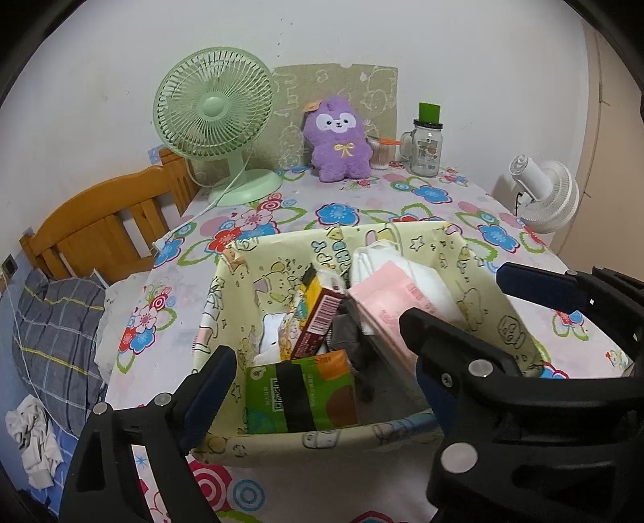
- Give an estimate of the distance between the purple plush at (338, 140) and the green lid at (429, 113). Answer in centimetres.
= 22.7
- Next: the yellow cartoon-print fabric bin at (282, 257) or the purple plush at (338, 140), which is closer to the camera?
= yellow cartoon-print fabric bin
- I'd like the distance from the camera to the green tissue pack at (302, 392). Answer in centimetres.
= 14.5
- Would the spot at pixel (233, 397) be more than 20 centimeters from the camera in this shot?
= Nope.
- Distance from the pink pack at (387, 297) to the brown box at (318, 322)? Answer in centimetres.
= 5.1
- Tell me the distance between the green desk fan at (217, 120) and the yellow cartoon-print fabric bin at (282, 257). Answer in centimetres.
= 30.1
